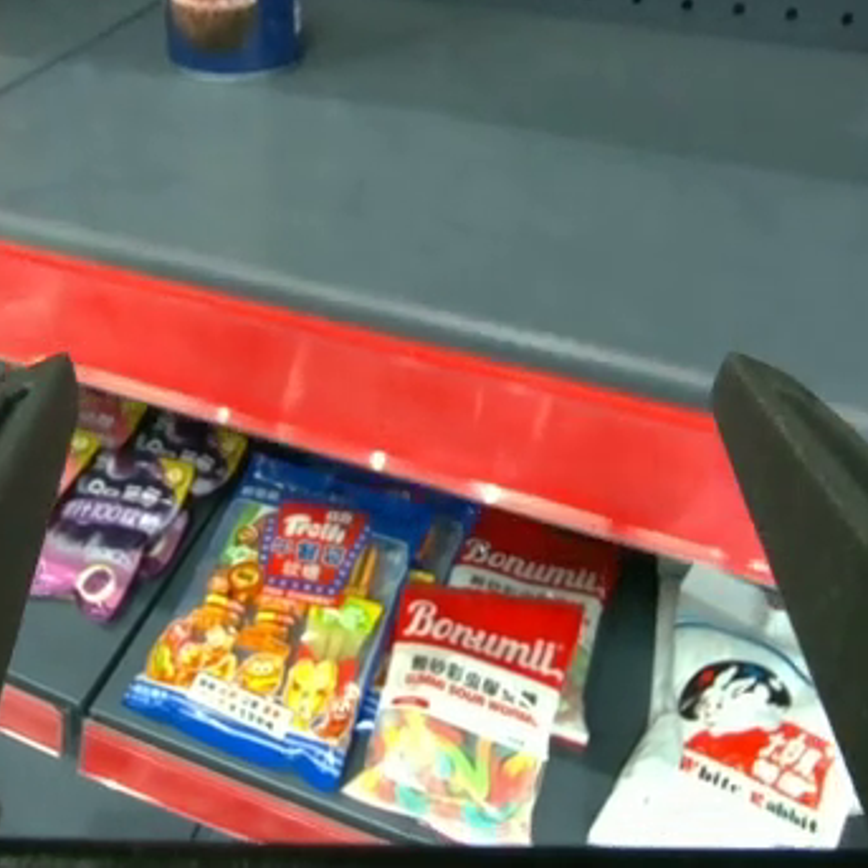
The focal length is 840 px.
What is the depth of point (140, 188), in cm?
29.5
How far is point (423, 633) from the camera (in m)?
0.587
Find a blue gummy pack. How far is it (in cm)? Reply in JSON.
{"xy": [254, 679], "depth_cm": 57.6}
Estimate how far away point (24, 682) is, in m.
0.617
